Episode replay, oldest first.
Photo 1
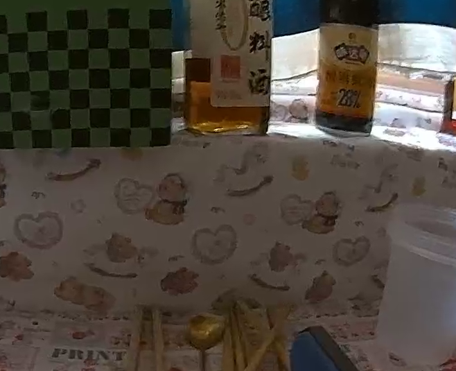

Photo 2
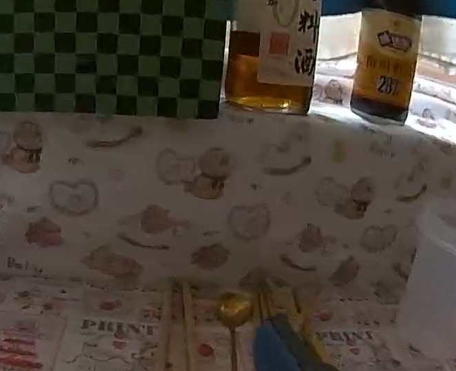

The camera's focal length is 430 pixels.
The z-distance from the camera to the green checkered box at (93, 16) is 237 millimeters.
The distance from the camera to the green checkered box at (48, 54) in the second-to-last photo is 247 millimeters.
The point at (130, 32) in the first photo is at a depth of 257 millimeters.
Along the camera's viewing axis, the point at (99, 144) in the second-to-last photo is 274 millimeters out.
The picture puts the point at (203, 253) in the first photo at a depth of 331 millimeters.
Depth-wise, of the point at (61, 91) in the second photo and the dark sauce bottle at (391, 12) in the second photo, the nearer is the point at (61, 91) in the second photo.
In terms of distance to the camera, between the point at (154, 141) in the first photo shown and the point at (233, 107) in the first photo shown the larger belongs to the point at (233, 107) in the first photo shown.
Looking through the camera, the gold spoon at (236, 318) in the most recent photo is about 309 millimeters away.
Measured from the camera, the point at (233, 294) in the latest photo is 328 millimeters away.
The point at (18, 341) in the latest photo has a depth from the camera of 243 millimeters.
